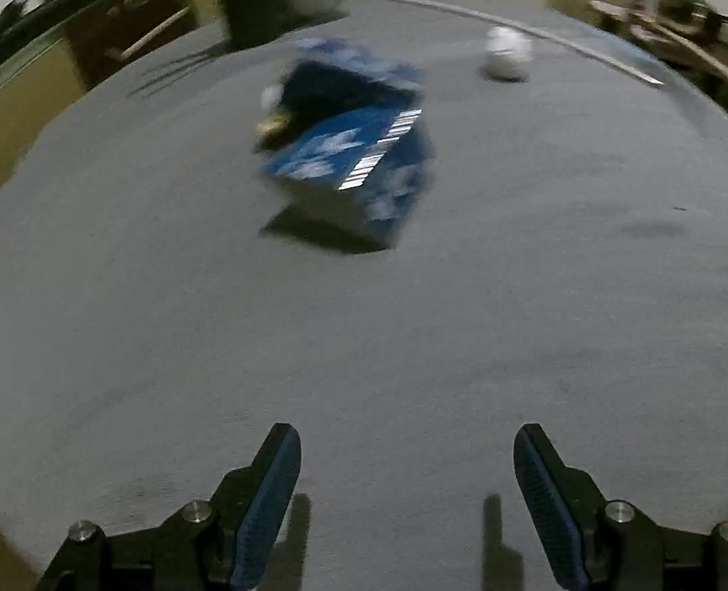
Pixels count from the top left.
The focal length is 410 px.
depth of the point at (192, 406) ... 17.2 centimetres
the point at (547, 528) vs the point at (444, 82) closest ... The point at (547, 528)
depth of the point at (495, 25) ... 43.9 centimetres
